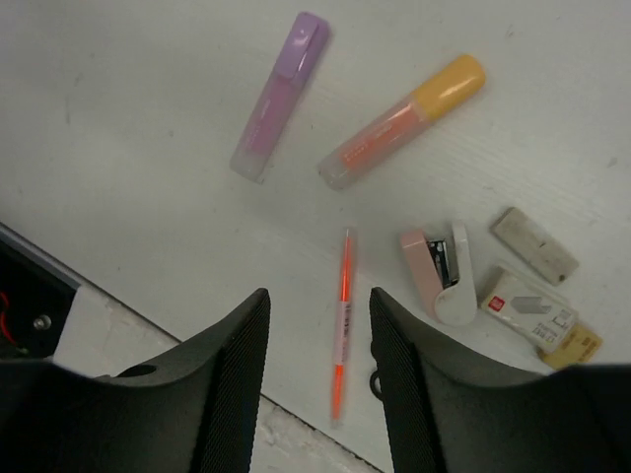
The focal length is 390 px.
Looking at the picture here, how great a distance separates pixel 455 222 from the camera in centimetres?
24.3

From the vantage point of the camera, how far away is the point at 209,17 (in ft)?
0.917

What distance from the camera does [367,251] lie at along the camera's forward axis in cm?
27.5

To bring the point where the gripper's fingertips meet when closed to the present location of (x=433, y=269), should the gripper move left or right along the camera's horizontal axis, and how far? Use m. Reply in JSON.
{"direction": "right", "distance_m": 0.070}

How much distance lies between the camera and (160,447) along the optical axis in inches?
2.23

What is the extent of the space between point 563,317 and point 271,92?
0.784 feet

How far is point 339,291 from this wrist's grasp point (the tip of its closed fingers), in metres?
0.135

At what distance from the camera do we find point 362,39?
259 millimetres

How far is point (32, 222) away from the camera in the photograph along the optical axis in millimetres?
336

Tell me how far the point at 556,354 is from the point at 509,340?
28 mm

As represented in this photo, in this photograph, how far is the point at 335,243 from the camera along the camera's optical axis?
0.279 meters

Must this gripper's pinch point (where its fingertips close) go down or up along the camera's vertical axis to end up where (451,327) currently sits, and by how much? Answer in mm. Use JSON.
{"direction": "down", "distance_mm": 41}

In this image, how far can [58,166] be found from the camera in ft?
1.061

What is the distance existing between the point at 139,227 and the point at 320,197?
0.502ft

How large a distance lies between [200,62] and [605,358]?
1.138 feet

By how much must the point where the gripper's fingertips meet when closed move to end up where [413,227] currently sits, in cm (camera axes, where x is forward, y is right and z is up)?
(11.7, 6.3, 2.8)

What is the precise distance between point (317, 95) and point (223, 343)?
8.63 inches

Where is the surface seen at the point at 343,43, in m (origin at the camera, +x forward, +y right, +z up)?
(0.261, 0.014, 0.135)

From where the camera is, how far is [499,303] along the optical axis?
0.801 feet

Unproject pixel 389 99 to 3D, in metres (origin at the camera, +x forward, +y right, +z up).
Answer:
(0.259, 0.045, 0.096)

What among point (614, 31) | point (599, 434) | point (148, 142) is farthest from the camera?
point (148, 142)

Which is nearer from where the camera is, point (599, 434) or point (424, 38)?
point (599, 434)

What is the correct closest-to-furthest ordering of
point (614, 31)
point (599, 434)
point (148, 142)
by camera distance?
point (599, 434), point (614, 31), point (148, 142)

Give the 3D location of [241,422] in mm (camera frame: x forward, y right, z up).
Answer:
(100, -21, -46)

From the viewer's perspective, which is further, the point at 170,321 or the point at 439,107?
the point at 170,321

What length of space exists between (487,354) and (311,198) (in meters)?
0.164

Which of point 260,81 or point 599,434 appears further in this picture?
point 260,81
